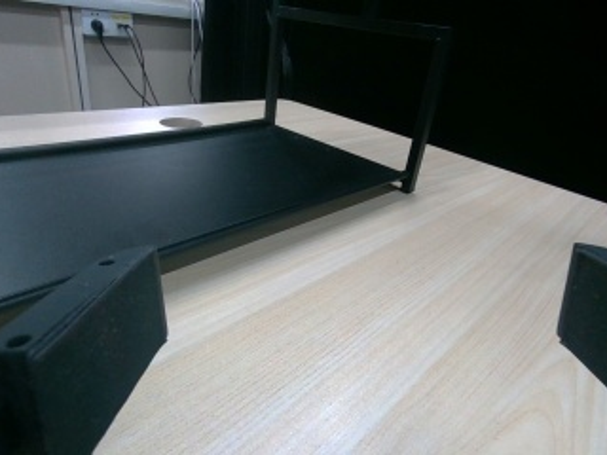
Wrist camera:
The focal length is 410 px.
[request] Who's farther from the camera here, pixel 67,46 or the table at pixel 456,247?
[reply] Farther: pixel 67,46
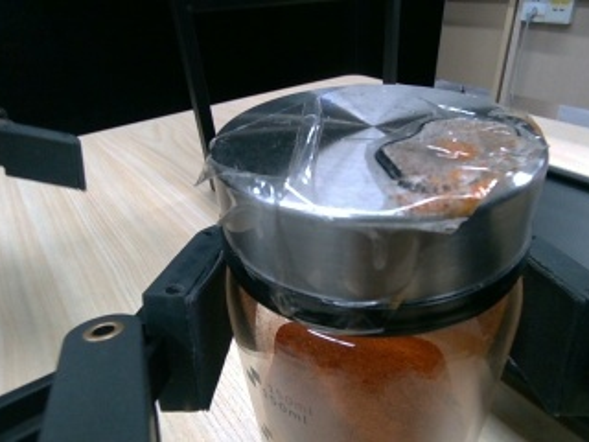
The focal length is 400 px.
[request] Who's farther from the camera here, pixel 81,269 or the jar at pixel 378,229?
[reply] Farther: pixel 81,269
